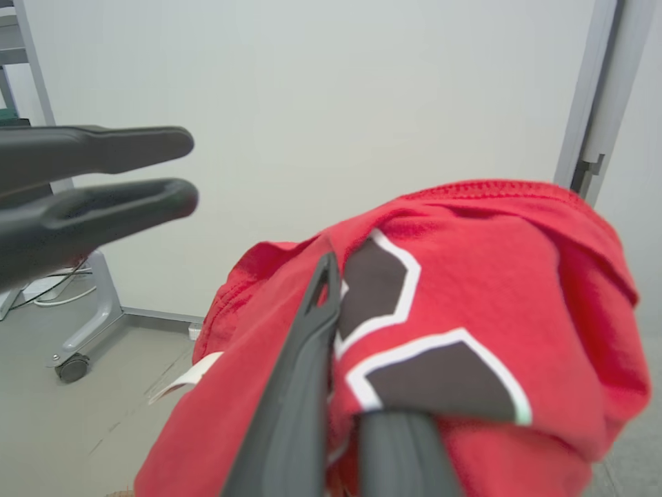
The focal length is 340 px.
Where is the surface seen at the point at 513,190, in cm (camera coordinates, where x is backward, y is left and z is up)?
(-9.2, -5.1, 1.6)

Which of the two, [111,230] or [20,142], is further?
[20,142]

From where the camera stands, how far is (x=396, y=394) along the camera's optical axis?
5.8 cm

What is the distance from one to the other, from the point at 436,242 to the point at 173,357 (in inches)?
35.27

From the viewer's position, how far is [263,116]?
0.596 meters

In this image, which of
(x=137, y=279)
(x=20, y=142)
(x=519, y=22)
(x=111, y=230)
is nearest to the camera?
(x=111, y=230)

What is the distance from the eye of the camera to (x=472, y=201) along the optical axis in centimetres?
9.2

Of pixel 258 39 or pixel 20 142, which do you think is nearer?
pixel 20 142

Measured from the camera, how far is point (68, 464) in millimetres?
598

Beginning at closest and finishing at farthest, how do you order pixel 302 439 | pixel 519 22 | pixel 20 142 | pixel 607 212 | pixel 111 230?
1. pixel 302 439
2. pixel 111 230
3. pixel 20 142
4. pixel 519 22
5. pixel 607 212

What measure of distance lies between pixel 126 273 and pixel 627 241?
105.6 cm

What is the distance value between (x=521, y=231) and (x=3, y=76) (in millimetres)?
2441

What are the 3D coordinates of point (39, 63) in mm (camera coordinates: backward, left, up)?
(-644, 562, 356)

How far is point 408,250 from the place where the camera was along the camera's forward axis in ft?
0.276

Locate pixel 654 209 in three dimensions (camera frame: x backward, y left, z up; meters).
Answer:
(-0.516, -0.536, 0.065)

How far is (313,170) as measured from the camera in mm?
619

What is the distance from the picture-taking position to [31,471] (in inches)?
23.03

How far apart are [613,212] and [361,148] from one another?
0.440 meters

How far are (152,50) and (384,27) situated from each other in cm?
40.3

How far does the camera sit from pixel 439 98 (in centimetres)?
52.2

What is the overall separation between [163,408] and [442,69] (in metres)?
0.815

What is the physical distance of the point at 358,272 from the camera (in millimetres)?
84

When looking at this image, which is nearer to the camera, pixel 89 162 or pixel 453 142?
pixel 89 162
